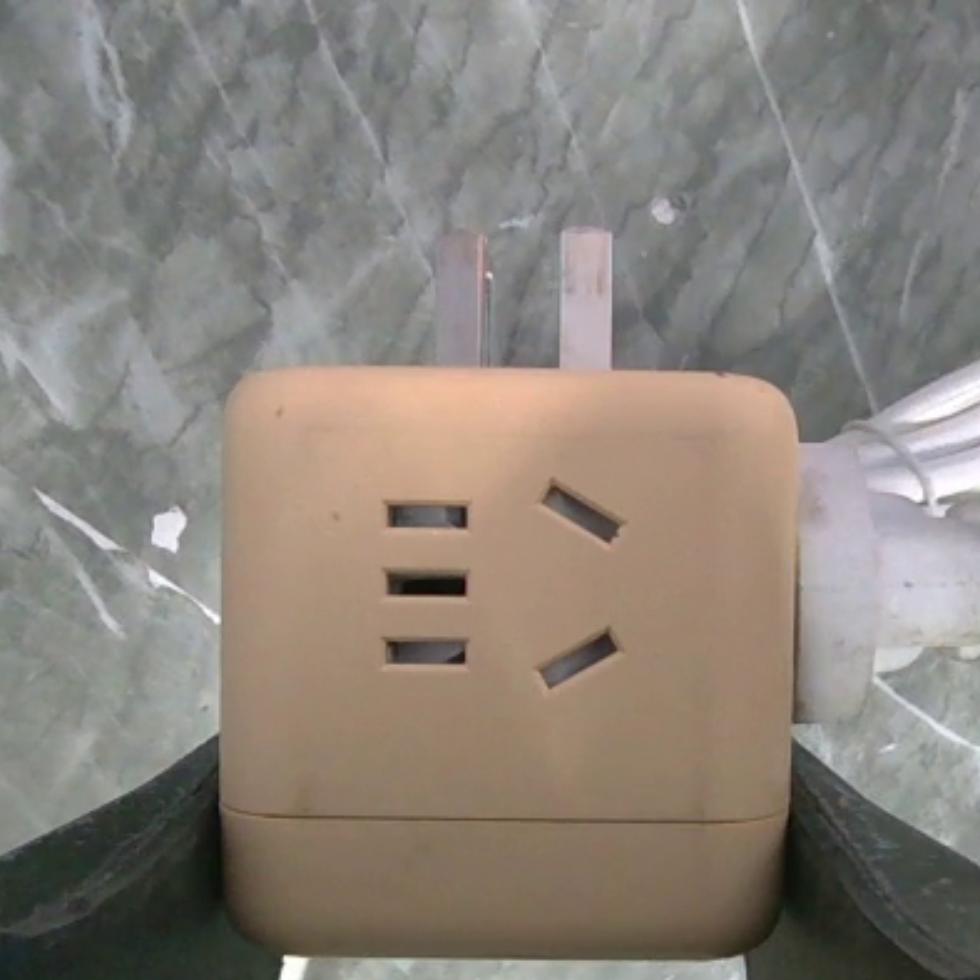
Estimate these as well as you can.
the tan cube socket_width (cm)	5.4
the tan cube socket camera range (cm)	10.0
